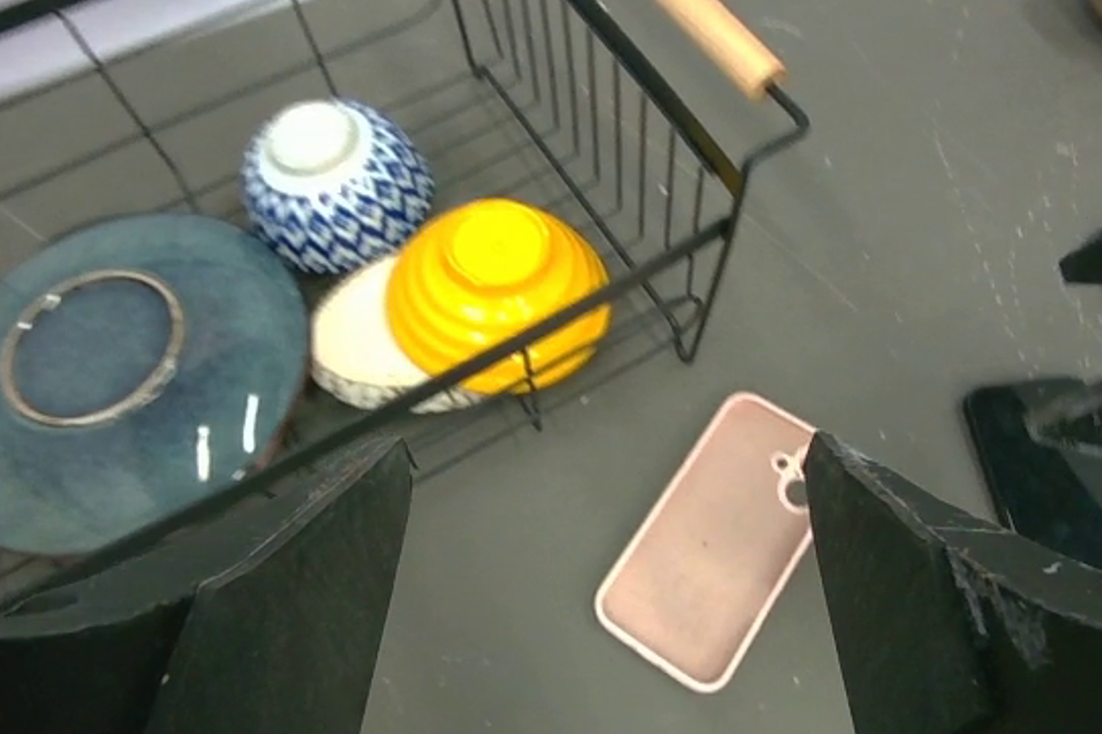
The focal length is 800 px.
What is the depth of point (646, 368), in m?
0.468
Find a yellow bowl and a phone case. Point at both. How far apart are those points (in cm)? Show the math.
Yellow bowl: pixel (496, 262), depth ≈ 40.8 cm
Phone case: pixel (695, 584), depth ≈ 40.8 cm
Offset across the image ≈ 19.5 cm
Depth offset = 40.8 - 40.8 = 0.0 cm
Distance = √(offset across the image² + depth offset²) = √(19.5² + 0.0²) = 19.5 cm
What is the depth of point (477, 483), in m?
0.439
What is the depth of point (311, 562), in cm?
10.2
